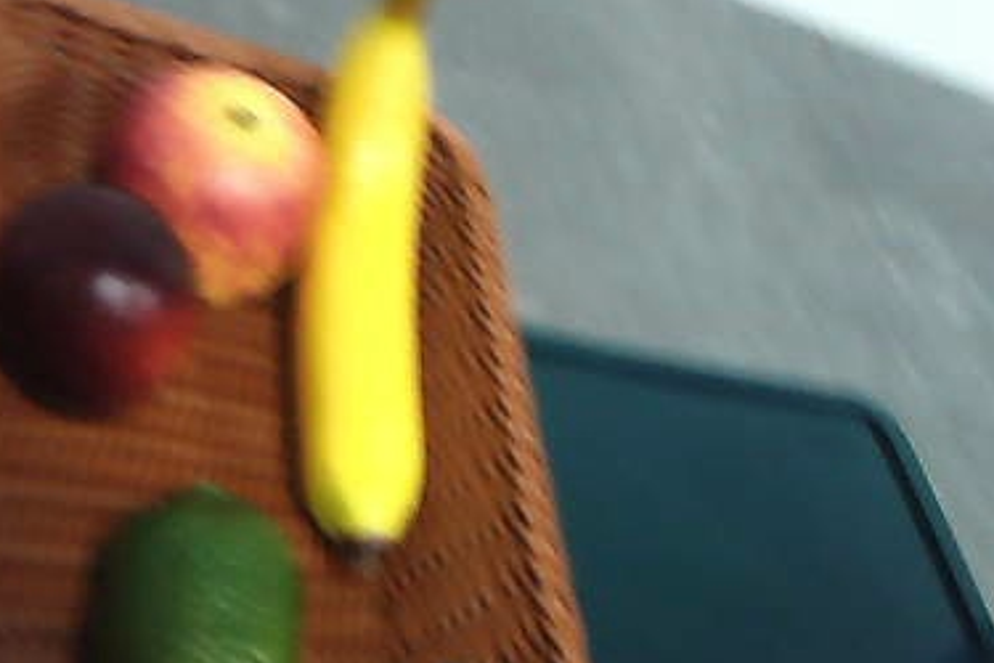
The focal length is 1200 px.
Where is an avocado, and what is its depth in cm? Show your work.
Location: (189, 645)
Edge pixels: (83, 637), (300, 657)
Apparent size = √((300 - 83)² + (657 - 637)²) = 218 px
True size ≈ 5.4 cm
Depth = focal length × true size / apparent size = 1200 × 5.4 / 218 = 29.7 cm
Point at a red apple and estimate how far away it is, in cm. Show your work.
Location: (223, 176)
Edge pixels: (157, 81), (293, 257)
Apparent size = √((293 - 157)² + (257 - 81)²) = 222 px
True size ≈ 6.8 cm
Depth = focal length × true size / apparent size = 1200 × 6.8 / 222 = 36.8 cm
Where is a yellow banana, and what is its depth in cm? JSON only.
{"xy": [367, 287], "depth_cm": 39.6}
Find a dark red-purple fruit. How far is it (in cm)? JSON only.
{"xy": [83, 298], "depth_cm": 32.8}
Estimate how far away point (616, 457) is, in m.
0.476
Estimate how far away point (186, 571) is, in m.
0.296
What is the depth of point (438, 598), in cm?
36.5
